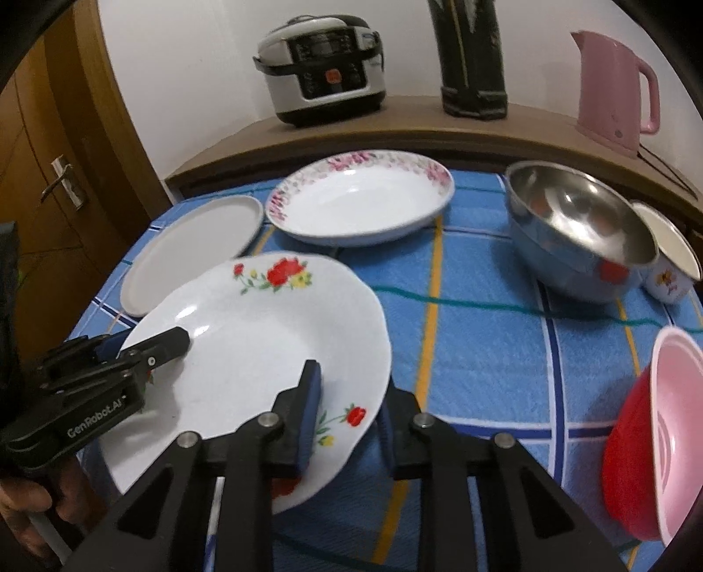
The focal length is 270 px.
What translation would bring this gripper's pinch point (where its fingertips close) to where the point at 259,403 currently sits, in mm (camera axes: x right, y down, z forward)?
(-46, 18, 3)

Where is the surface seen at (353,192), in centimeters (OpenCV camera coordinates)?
(1.1, -11.5, 27.1)

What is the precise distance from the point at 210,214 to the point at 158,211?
0.25m

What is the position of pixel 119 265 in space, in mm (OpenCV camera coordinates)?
(-360, -58, 320)

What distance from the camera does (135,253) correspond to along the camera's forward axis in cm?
32.5

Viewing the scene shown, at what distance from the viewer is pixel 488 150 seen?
263mm

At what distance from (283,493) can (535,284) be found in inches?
7.67

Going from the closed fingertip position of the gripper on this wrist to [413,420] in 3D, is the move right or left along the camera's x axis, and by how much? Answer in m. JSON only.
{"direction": "right", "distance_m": 0.021}

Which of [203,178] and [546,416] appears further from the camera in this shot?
[203,178]

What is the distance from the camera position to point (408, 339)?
0.15 meters

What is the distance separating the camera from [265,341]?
0.16 meters

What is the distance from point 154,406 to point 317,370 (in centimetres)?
11.6

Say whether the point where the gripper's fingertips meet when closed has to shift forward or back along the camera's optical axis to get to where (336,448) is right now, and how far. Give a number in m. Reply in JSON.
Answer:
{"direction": "back", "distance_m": 0.045}

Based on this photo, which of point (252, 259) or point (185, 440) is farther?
point (252, 259)

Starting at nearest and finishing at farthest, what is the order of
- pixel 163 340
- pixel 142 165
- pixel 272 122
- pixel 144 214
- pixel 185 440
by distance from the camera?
pixel 185 440, pixel 163 340, pixel 142 165, pixel 144 214, pixel 272 122

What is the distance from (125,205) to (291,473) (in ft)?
2.11

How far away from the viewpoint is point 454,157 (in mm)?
291

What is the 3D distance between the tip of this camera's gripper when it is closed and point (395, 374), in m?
0.03

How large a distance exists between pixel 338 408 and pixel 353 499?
49 mm

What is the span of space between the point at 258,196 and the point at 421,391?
11.97 inches

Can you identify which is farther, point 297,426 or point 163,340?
point 163,340

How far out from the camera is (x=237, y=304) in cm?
17.7

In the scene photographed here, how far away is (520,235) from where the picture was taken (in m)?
0.14

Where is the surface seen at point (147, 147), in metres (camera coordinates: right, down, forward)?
(-0.404, -0.316, 0.377)

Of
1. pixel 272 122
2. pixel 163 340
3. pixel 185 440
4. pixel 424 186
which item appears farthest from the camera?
pixel 272 122

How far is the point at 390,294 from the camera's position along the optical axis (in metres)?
0.18

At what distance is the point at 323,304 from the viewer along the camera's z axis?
151 mm
